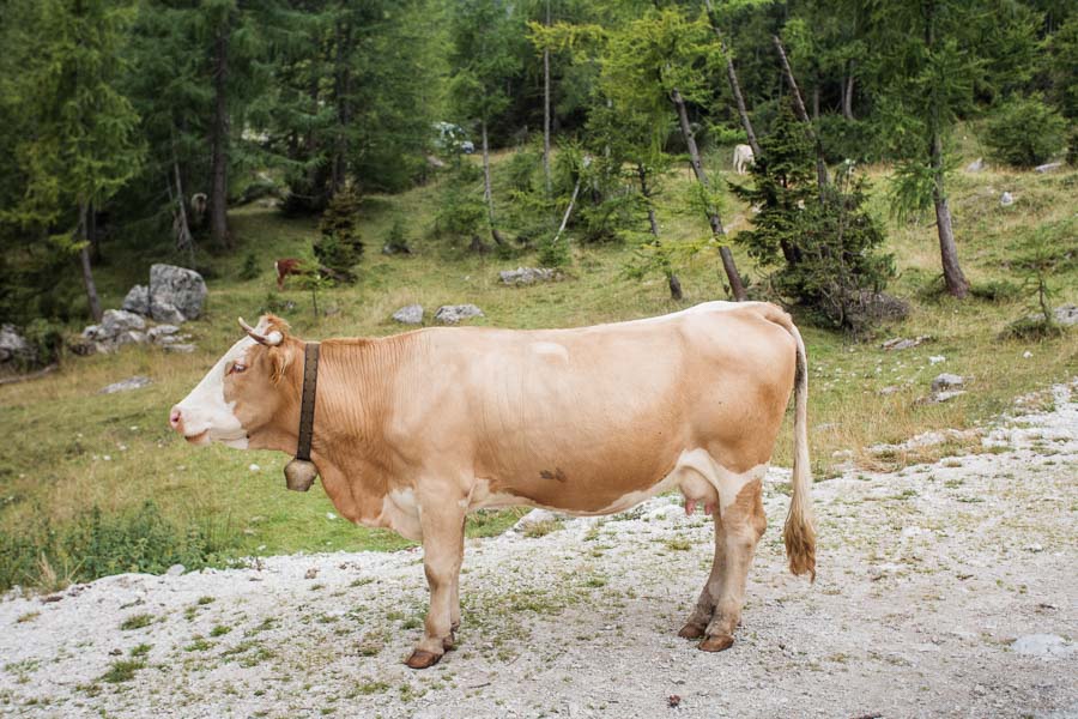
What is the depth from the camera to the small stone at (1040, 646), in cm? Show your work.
Edge pixels: (1010, 646), (1077, 646)
Real size parallel to the image plane ≈ 40.7 cm
Size in pixels = 1077 - 1010 = 67 px
Focal length ≈ 830 px
Depth = focal length × real size / size in pixels = 830 × 40.7 / 67 = 504.2 cm
